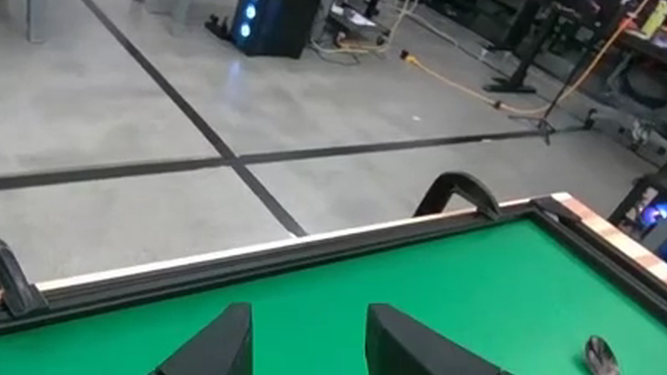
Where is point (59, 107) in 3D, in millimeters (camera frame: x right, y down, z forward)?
(-1145, -338, 2154)

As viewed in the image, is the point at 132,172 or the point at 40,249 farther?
the point at 132,172

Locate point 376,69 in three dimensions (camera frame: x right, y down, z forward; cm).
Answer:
(28.2, -83.1, 398.5)

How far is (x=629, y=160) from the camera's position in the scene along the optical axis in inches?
164.90

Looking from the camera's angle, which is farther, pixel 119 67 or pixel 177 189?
pixel 119 67

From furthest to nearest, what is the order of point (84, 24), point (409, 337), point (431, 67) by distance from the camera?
point (431, 67), point (84, 24), point (409, 337)

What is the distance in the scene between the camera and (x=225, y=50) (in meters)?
3.331

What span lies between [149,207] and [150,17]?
1.962 meters

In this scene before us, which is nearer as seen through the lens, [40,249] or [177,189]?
[40,249]

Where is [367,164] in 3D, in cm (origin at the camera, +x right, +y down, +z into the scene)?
(15.6, -10.9, 271.1)

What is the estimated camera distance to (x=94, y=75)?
2479 mm

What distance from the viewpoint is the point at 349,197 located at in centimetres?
237.9

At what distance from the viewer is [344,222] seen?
2199 mm

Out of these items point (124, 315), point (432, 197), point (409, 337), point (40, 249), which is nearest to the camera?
point (409, 337)

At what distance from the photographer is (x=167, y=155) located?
7.042 ft

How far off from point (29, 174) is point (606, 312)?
1.741m

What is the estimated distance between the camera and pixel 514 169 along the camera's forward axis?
3.327 m

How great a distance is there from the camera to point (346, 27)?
420.7 centimetres

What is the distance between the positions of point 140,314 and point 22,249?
1.289 metres

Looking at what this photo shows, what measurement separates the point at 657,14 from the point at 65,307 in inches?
163.45

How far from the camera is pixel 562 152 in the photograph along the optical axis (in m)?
3.857

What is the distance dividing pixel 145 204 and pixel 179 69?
1246 millimetres

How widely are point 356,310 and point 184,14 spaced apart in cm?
308.6
